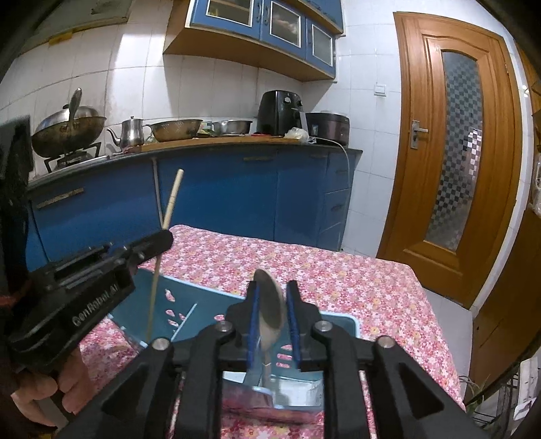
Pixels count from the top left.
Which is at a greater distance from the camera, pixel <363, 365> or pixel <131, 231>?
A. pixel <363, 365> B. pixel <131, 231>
B
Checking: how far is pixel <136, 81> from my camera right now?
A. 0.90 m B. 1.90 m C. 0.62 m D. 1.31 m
C
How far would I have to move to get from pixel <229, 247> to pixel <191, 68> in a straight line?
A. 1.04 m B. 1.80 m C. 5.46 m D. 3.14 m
A
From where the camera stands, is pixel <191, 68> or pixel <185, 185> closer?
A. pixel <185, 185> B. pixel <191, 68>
A
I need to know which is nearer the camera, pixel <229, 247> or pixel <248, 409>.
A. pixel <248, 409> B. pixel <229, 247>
A
